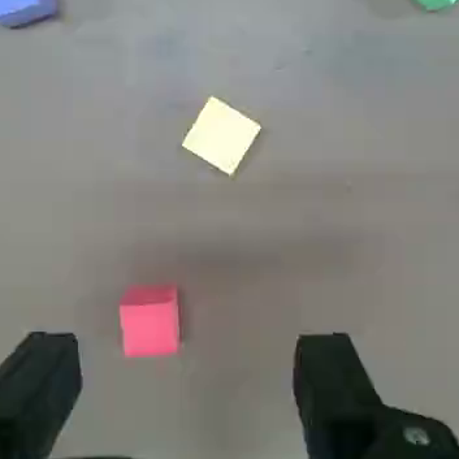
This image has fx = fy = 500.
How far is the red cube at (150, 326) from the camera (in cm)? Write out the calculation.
Real size ~ 8.2 cm
Edge pixels: (149, 285), (151, 356)
Apparent size = sqrt((151 - 149)**2 + (356 - 285)**2) = 71 px
Distance from the camera = focal length * real size / apparent size = 500 * 8.2 / 71 = 57.7 cm
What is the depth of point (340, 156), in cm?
58.8
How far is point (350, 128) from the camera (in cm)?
58.2
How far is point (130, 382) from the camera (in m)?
0.638
